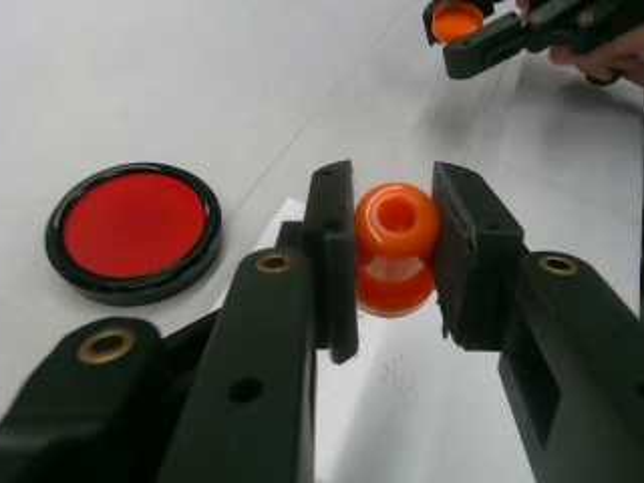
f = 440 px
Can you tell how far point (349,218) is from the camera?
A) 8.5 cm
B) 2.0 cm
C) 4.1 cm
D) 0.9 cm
A
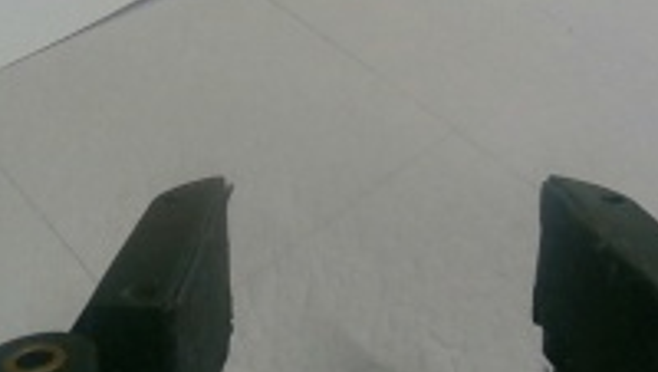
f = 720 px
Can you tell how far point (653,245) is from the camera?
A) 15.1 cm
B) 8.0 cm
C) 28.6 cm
B
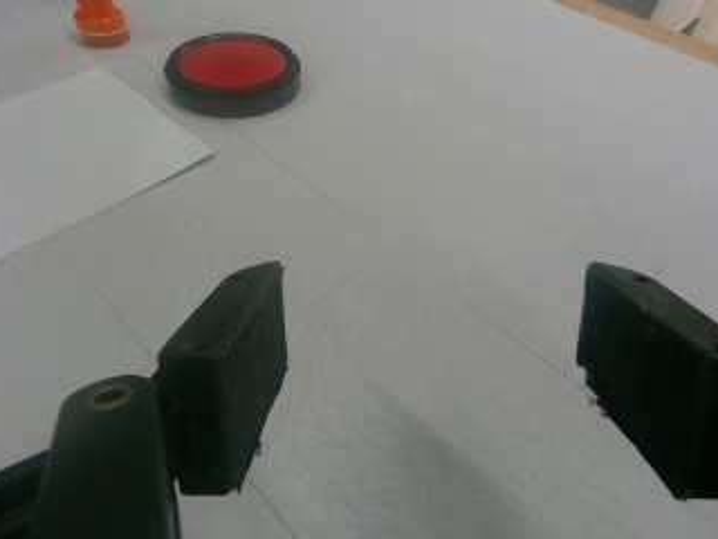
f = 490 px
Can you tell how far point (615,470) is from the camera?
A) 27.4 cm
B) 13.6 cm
B
